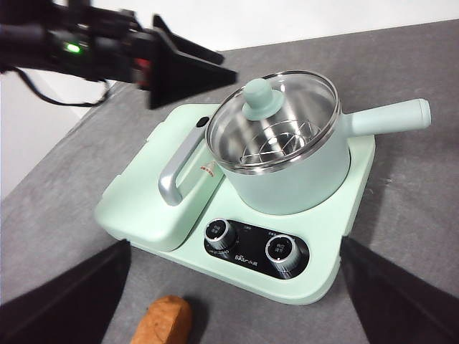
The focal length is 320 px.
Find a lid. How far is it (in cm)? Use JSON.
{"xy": [277, 118], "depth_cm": 35.3}
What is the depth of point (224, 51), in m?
0.870
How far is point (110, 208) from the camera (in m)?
0.466
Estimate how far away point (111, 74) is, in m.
0.295
